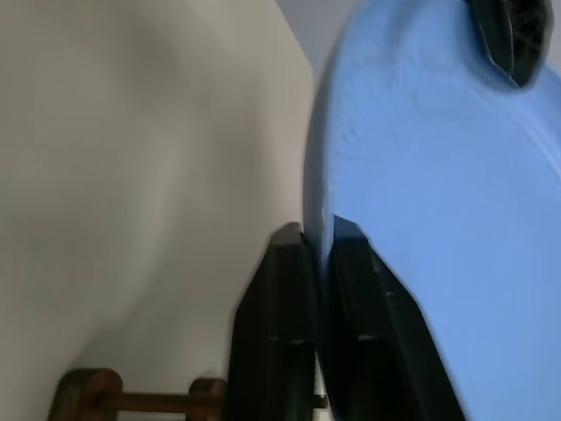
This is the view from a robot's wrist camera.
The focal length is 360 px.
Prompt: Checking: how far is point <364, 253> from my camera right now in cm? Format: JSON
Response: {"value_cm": 7.3}

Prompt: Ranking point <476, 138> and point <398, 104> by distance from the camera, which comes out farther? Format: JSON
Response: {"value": "point <476, 138>"}

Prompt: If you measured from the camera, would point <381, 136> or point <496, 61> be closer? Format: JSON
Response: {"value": "point <381, 136>"}

